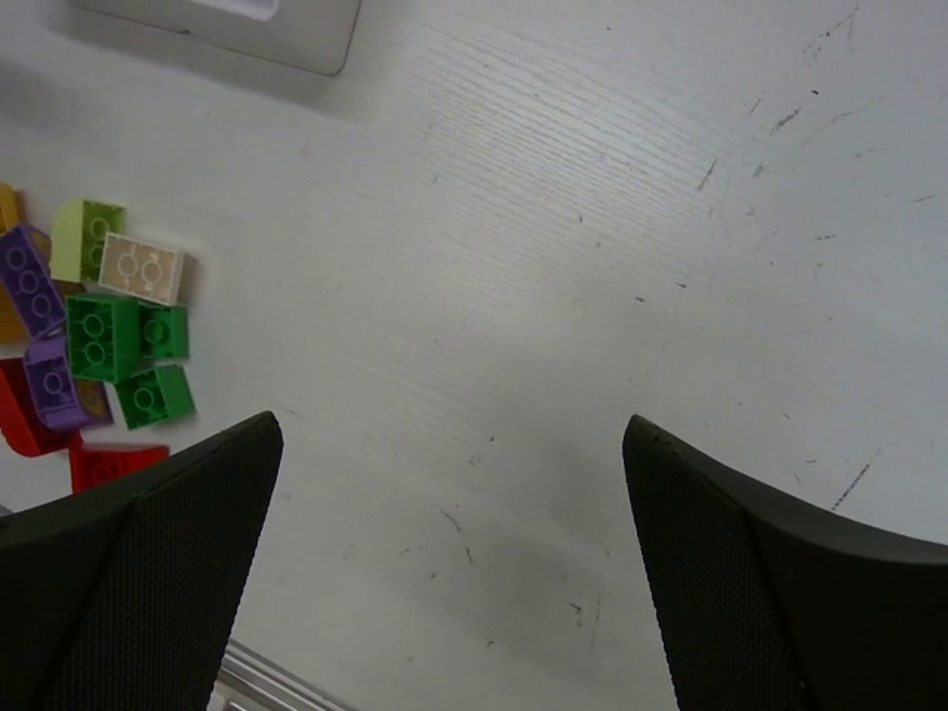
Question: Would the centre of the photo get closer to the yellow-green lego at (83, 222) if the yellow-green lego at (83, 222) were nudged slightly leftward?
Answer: no

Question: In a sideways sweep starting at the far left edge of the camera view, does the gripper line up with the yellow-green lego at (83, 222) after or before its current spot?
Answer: before

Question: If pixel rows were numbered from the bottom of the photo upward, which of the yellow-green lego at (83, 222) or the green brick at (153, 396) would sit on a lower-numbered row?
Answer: the green brick

